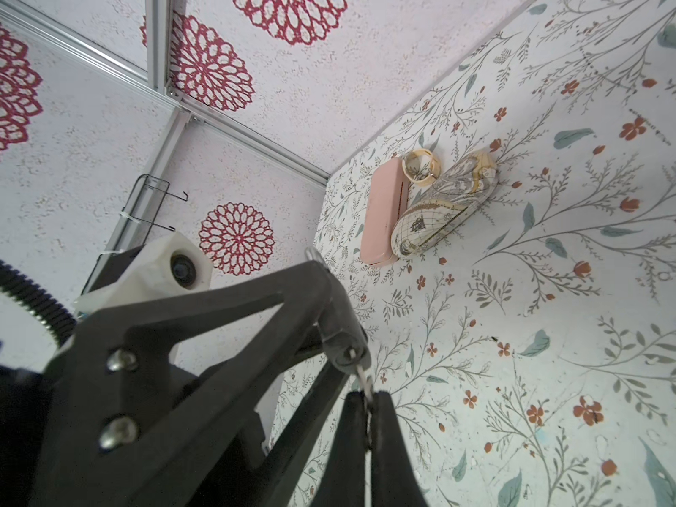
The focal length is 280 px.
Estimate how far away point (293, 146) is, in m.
0.765
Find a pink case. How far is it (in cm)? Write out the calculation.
Position in the image: (386, 206)
Edge pixels: (376, 267), (394, 157)
Size in pixels = √((394 − 376)² + (267 − 157)²) = 111 px
Actual size ≈ 16.8 cm
Depth = focal length × actual size / size in pixels = 280 × 16.8 / 111 = 42.4 cm
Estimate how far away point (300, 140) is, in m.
0.742
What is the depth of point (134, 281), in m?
0.138
